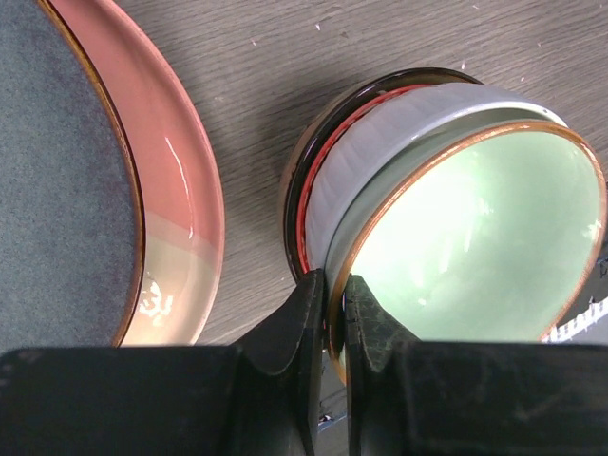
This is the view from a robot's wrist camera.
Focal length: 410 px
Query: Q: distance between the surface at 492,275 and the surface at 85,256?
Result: Just about 16.4 centimetres.
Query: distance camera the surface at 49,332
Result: Its depth is about 15.3 centimetres.
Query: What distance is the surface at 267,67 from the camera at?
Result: I'd say 20.9 centimetres.
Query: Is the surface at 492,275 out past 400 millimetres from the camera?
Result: No.
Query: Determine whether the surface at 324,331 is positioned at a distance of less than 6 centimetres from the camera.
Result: No.
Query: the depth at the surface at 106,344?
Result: 15.1 centimetres from the camera.
